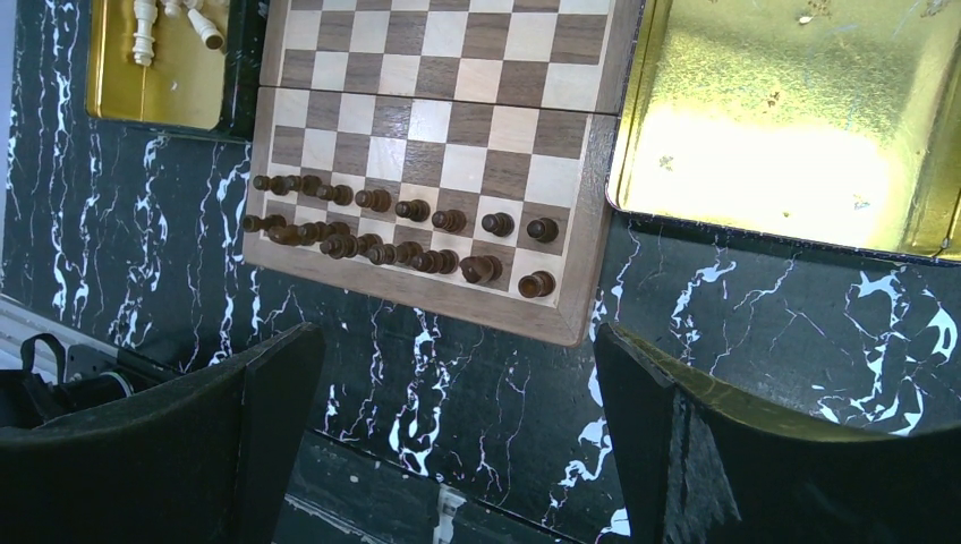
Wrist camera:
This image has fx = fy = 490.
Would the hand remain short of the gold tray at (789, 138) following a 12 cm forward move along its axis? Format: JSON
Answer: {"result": true}
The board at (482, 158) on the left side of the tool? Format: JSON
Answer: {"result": false}
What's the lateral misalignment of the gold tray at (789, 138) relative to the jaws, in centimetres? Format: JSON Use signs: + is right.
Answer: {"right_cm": 18.3}
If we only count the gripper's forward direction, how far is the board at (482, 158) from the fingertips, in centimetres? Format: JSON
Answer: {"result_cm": 18.5}
